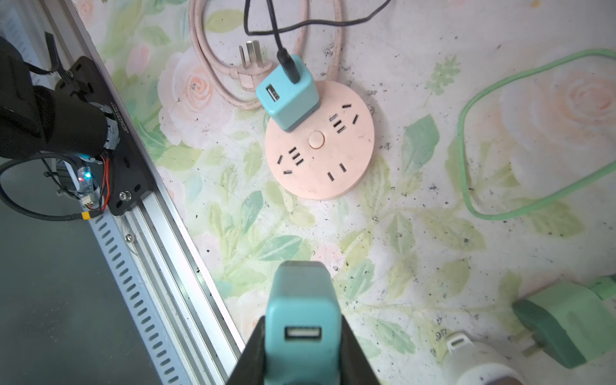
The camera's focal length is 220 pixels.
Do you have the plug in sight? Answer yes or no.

Yes.

